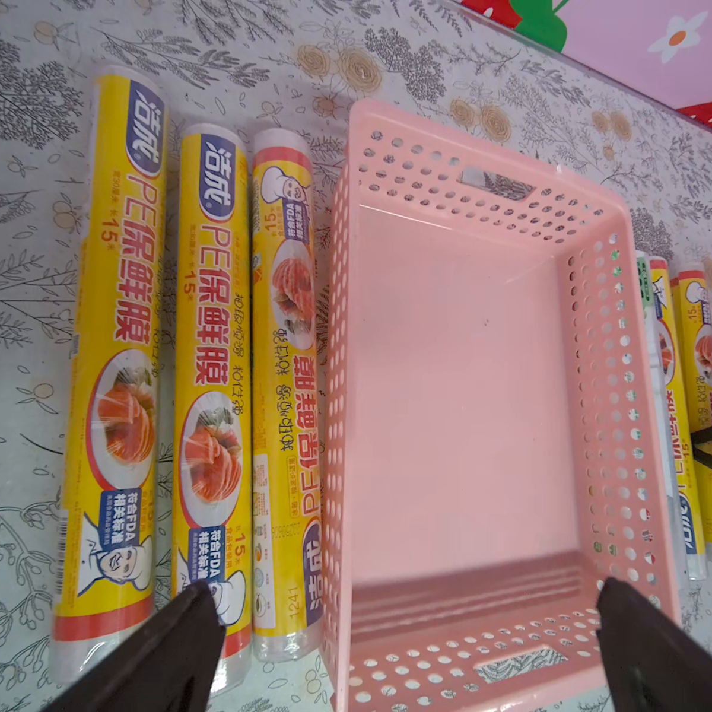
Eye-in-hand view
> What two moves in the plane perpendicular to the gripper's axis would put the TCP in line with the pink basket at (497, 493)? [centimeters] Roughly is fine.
Go 7 centimeters right and 15 centimeters down.
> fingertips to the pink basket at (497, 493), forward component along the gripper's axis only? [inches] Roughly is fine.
Something like 7 inches.
